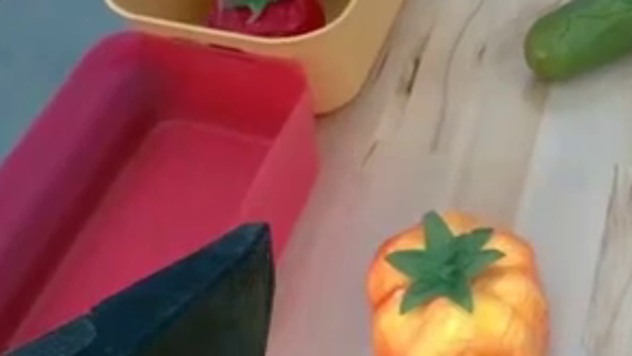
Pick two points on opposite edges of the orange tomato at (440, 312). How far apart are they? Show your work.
Real size ≈ 6.9 cm
Opposite edges: (372, 319), (547, 302)
Size in the image = √((547 - 372)² + (319 - 302)²) = 176 px
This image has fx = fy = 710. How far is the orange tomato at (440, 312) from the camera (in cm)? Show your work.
Depth = focal length · real size / size in the image = 710 · 6.9 / 176 = 27.8 cm
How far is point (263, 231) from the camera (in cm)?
10.5
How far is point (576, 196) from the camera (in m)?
0.358
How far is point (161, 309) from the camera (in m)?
0.076
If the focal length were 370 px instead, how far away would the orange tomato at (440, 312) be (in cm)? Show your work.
Depth = focal length · real size / size in the image = 370 · 6.9 / 176 = 14.5 cm
